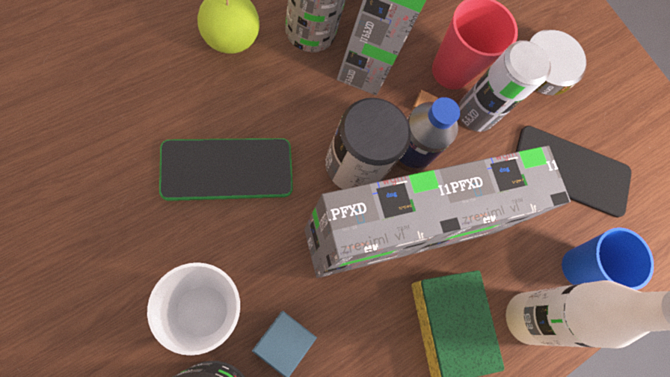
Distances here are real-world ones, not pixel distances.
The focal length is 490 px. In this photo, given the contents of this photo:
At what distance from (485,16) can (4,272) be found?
0.605m

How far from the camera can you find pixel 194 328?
1.684 ft

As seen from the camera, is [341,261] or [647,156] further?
[647,156]

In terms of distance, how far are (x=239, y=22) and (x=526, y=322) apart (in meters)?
0.460

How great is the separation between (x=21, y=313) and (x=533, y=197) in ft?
1.688

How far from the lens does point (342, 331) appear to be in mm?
540

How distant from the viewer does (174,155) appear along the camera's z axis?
1.829 ft

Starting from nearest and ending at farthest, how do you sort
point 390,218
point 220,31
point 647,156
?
point 390,218 → point 220,31 → point 647,156

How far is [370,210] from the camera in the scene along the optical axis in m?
0.424

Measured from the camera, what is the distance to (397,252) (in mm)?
498

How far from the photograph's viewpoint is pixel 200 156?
0.562 m

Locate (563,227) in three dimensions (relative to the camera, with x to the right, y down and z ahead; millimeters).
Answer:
(288, 49, 619)

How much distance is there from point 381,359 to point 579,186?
1.106 ft

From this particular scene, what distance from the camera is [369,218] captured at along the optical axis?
422 millimetres

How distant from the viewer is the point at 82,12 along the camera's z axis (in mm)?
597

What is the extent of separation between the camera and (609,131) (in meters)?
0.672

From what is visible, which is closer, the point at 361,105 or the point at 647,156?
the point at 361,105

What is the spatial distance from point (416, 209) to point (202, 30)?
1.093 feet

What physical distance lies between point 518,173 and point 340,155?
0.175 m

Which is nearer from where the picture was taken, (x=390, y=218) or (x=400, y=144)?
(x=390, y=218)

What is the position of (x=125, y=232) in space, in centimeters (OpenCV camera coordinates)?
(-22.7, 4.7, 53.3)

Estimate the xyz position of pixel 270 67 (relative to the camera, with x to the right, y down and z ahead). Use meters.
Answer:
(-0.081, -0.152, 0.617)

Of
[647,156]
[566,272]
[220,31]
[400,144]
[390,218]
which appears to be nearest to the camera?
[390,218]
